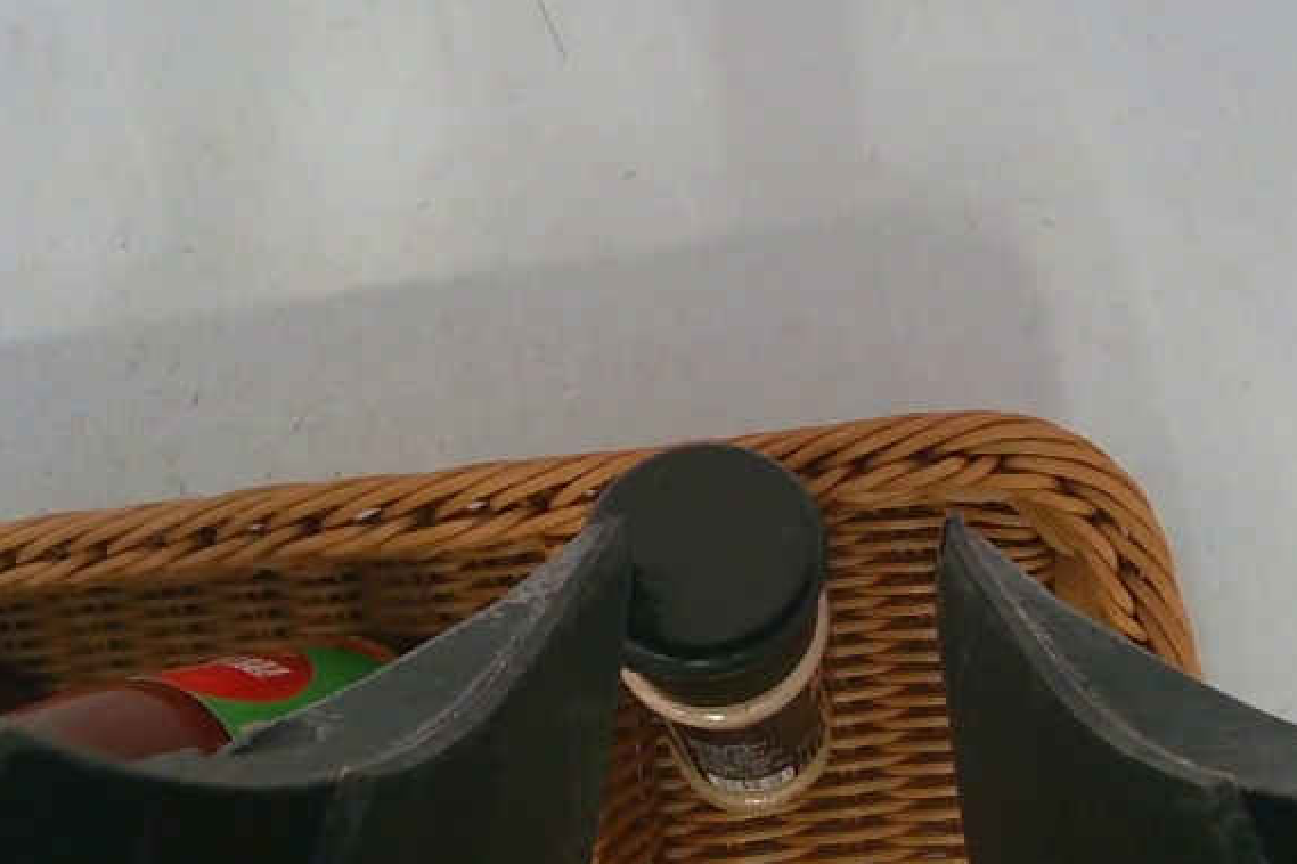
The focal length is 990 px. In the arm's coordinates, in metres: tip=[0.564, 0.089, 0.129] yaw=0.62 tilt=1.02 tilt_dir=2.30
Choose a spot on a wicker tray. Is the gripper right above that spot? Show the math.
Wicker tray: at (229, 561)
Where the gripper would land: (780, 546)
Offset right in the picture: about -0.140 m
Offset up in the picture: about -0.003 m
Picture right, in the arm's axes = (cos(yaw), sin(yaw)) = (cos(0.62), sin(0.62)) = (0.814, 0.581)
Picture up, in the arm's axes = (-sin(yaw), cos(yaw)) = (-0.581, 0.814)
Move = offset right * picture right + offset up * picture up = -0.140 * (0.814, 0.581) + (-0.003) * (-0.581, 0.814) = (-0.112, -0.084) m
Target = tip + move = (0.564, 0.089) + (-0.112, -0.084) = (0.452, 0.005) m
Length of the move = sqrt((-0.112)^2 + (-0.084)^2) = 0.140 m
Lined up (within 0.02 m)? 0.140 >= 0.02, so no
